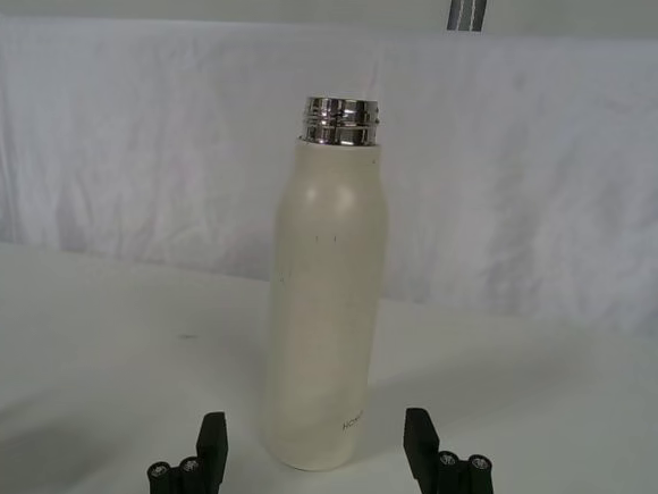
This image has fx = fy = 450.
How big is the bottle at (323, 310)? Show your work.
Physical span ≈ 23.0 cm
Endpoints: (309, 470), (343, 99)
Span in pixels = √((343 - 309)² + (470 - 99)²) = 373 px
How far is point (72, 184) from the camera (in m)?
0.667
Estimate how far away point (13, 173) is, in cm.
68.2
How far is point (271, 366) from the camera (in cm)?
29.5
